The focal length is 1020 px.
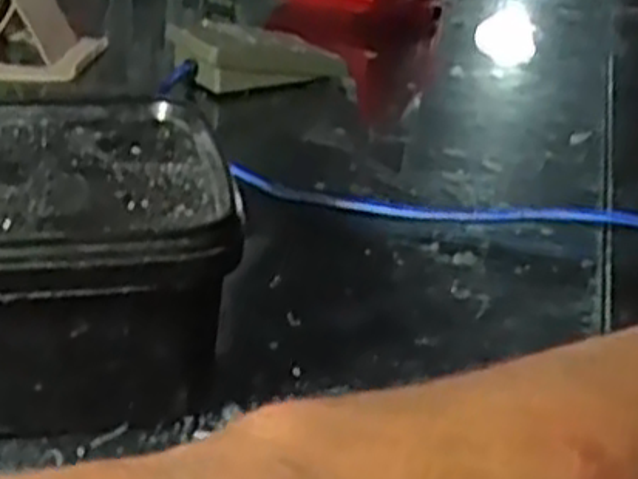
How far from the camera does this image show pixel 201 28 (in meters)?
0.66

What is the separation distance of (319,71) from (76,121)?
0.31m

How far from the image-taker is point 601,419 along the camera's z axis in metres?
0.24

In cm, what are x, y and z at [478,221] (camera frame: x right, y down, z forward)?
(7.5, -0.8, 49.3)

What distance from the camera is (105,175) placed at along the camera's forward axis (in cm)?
35.3

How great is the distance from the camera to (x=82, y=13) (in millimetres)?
986

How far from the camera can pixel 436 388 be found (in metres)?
0.26

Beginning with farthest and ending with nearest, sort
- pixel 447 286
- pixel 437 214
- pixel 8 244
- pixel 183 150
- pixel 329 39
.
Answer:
pixel 329 39 → pixel 437 214 → pixel 447 286 → pixel 183 150 → pixel 8 244

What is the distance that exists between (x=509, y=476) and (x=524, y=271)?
0.24 m

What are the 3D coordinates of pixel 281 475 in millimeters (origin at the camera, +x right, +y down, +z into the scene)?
(-8, 48, 209)

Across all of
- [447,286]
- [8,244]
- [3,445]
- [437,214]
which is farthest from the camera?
[437,214]

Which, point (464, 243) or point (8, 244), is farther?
point (464, 243)

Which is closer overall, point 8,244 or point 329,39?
point 8,244

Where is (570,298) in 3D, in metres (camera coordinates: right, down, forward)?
(0.103, 0.025, 0.432)

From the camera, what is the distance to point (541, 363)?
26.8cm

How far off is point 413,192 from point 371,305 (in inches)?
5.42

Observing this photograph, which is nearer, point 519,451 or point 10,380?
point 519,451

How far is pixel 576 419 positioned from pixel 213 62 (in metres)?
0.45

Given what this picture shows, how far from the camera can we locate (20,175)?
347 mm

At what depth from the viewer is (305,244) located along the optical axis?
0.45 meters

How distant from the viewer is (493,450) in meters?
0.23

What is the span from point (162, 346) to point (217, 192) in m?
0.06

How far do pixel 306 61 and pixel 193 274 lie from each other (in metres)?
0.40
